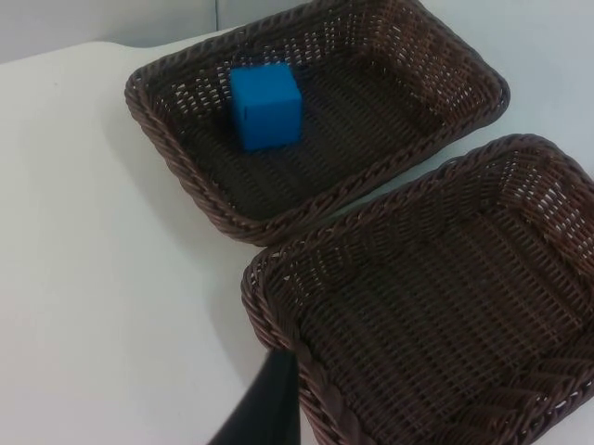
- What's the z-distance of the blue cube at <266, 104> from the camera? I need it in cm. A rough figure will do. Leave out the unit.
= 46
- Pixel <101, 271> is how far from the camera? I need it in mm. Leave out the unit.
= 448
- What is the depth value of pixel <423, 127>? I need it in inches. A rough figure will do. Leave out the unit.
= 21
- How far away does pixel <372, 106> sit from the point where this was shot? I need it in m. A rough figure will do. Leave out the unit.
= 0.54
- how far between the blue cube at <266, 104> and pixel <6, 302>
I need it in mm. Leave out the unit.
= 250
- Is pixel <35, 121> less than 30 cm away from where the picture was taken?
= No.
